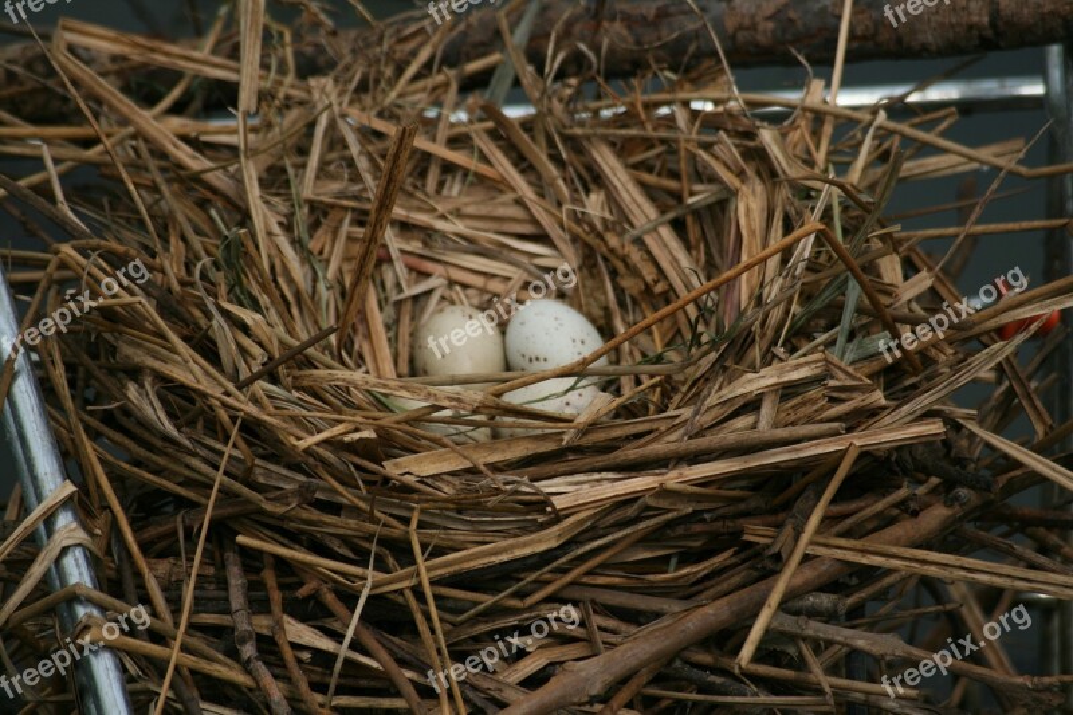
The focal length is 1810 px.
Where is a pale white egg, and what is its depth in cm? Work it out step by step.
Pixel: (547, 403)
Opposite edges: (496, 421), (594, 385)
Size in pixels = sqrt((594 - 496)^2 + (421 - 385)^2) = 104 px
Actual size: about 4.9 cm
Distance = focal length * actual size / size in pixels = 1810 * 4.9 / 104 = 85.3 cm
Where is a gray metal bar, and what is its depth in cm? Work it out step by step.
Pixel: (872, 97)
Opposite edges: (228, 117), (1040, 90)
Size in pixels = sqrt((1040 - 228)^2 + (117 - 90)^2) = 812 px
Actual size: about 40.9 cm
Distance = focal length * actual size / size in pixels = 1810 * 40.9 / 812 = 91.2 cm
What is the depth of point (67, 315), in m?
0.788
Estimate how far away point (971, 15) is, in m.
0.857
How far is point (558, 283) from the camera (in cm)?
92.1
